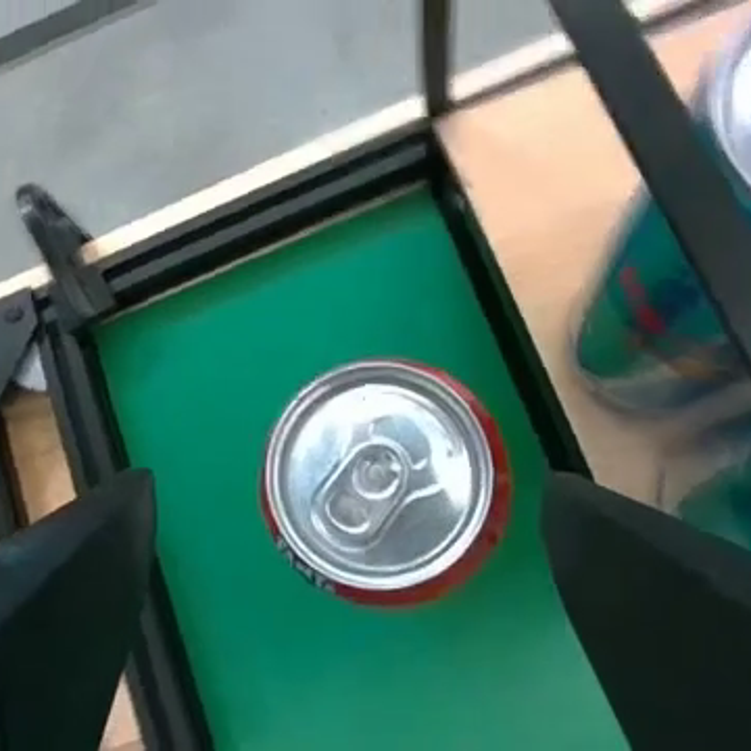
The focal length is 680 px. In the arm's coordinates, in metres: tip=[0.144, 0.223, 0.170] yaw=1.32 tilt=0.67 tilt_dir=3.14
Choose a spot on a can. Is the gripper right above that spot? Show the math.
Can: pixel (386, 459)
Going straight down, the gripper lands at: (374, 526)
Gap right in the picture: about 0.003 m
Gap up in the picture: about 0.015 m
Picture right, in the arm's axes = (cos(yaw), sin(yaw)) = (cos(1.32), sin(1.32)) = (0.248, 0.969)
Picture up, in the arm's axes = (-sin(yaw), cos(yaw)) = (-0.969, 0.248)
Move = gap right * picture right + gap up * picture up = 0.003 * (0.248, 0.969) + 0.015 * (-0.969, 0.248) = (-0.014, 0.007) m
Target = tip + move = (0.144, 0.223) + (-0.014, 0.007) = (0.130, 0.230) m
Distance to move = sqrt((-0.014)^2 + 0.007^2) = 0.016 m
Lined up (within 0.02 m)? 0.016 < 0.02, so yes
